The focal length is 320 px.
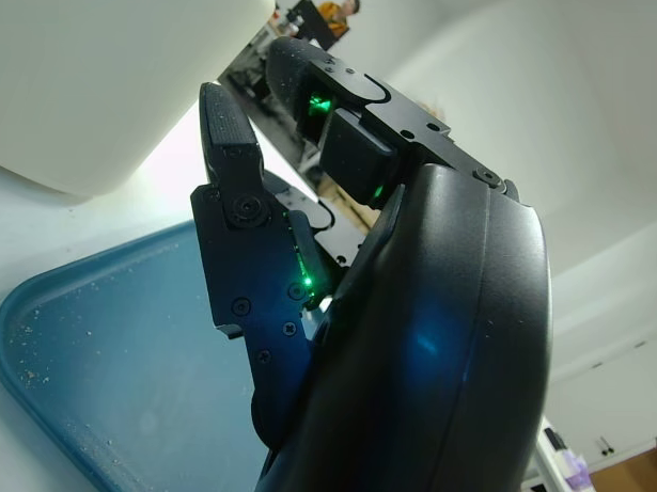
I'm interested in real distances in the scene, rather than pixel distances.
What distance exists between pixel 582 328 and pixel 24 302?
14.999 ft

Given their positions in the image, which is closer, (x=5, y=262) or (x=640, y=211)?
(x=5, y=262)

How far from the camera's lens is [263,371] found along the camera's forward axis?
69 millimetres

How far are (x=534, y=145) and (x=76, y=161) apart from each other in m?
4.124

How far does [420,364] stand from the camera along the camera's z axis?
0.053 m

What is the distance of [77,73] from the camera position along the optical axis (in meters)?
0.139

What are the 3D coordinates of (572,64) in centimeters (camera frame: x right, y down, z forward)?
(241.3, -179.9, 314.2)

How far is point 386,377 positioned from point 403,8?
427.8 centimetres

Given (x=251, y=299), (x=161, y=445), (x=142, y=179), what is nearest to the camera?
(x=251, y=299)

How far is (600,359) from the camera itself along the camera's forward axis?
3.599 meters

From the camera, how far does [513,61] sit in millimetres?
3263

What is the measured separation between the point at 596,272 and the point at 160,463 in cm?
440.5

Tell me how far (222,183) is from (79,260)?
138 millimetres

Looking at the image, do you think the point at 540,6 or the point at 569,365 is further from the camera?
the point at 569,365

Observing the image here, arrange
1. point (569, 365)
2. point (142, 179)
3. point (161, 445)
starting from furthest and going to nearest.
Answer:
point (569, 365) > point (142, 179) > point (161, 445)

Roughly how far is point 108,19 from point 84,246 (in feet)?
0.391

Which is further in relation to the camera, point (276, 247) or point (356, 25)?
point (356, 25)

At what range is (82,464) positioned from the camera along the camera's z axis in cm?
12.5

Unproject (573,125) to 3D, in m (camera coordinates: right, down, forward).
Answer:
(2.528, -1.248, 3.316)

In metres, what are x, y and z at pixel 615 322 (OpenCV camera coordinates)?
(3.104, 0.831, 3.501)

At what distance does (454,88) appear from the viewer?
3.426 meters

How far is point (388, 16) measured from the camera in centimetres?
340.3

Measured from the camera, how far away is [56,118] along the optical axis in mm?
149
